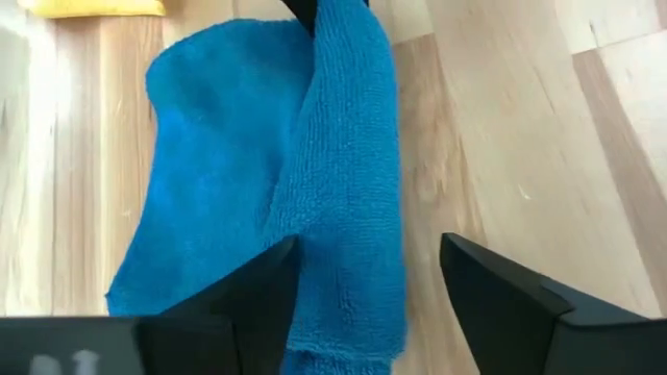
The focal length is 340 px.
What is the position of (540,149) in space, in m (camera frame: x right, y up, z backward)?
(0.072, 0.015, -0.119)

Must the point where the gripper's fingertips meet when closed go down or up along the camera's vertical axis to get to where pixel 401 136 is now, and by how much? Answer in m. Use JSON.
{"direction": "up", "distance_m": 0.040}

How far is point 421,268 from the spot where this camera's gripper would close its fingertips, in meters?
0.027

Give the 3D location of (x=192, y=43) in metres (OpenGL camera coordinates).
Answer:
(-0.066, 0.067, -0.153)

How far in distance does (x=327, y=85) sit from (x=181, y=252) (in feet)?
0.307

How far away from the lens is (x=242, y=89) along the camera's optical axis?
14.9cm

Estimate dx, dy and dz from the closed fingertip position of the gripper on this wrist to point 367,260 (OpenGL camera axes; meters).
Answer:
(0.000, -0.004, -0.002)

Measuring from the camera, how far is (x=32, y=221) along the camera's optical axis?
0.185 meters

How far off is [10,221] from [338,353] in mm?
205

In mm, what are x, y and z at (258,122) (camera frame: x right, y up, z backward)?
(-34, 30, -146)

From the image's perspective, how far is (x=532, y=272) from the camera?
0.076 meters

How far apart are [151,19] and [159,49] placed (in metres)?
0.022

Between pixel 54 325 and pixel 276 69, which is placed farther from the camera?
pixel 276 69

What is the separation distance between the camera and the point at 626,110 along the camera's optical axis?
113 millimetres

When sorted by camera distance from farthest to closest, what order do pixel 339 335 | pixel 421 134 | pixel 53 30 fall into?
1. pixel 53 30
2. pixel 421 134
3. pixel 339 335

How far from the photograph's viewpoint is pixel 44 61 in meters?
0.204

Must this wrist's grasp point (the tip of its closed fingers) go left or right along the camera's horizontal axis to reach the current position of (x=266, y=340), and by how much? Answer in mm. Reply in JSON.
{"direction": "left", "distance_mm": 25}

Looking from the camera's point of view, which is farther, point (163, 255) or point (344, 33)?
point (163, 255)

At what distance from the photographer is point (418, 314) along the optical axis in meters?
0.122

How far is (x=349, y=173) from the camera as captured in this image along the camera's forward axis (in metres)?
0.115

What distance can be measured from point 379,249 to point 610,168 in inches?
3.22

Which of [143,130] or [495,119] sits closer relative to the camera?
[495,119]

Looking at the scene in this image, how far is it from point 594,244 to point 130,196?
0.197m

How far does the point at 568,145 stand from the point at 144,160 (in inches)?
7.29

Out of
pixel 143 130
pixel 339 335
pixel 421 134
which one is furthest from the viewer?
pixel 143 130

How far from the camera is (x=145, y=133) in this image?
0.172 m

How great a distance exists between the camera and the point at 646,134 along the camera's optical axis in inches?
4.35
